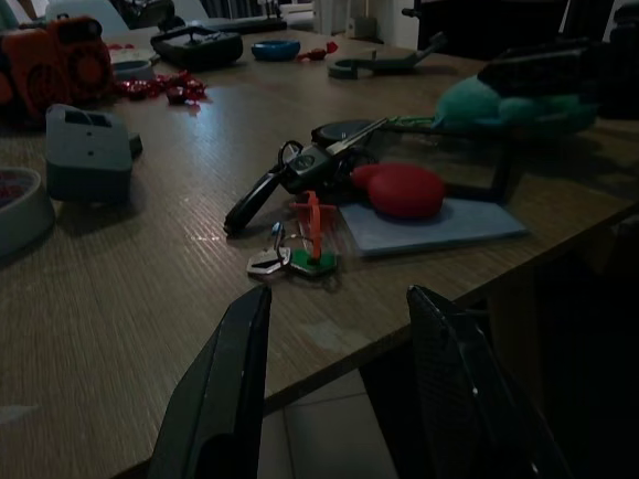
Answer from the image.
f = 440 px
<question>Measure the straight-line distance from the spot at 343,297 to the spot at 135,307. Report lengths in cm.</question>
<answer>10.5 cm</answer>
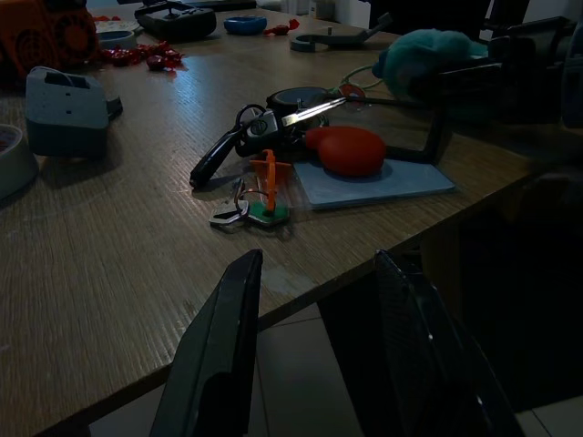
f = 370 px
<question>Measure the straight-line distance from the spot at 435,179 to the spot at 518,130. Report lengths in cm.</question>
<answer>13.1 cm</answer>
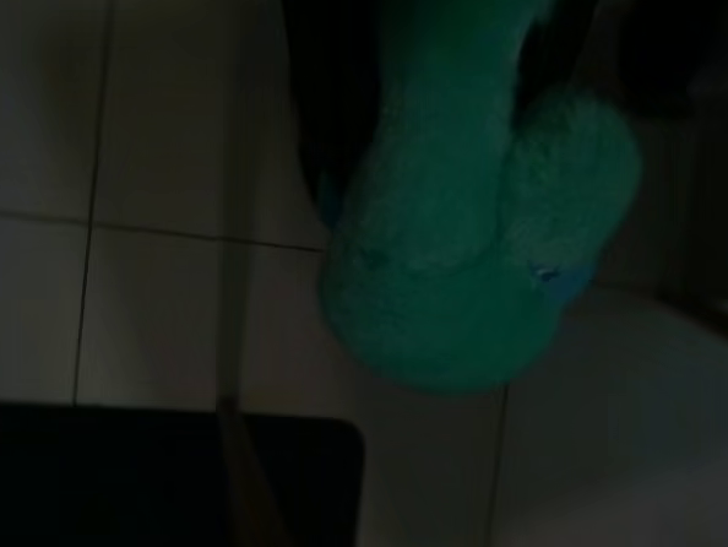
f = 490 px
<question>Measure the straight-line distance from the spot at 234,404 to the spot at 199,60. Report lengths in cm.</question>
<answer>40.5 cm</answer>
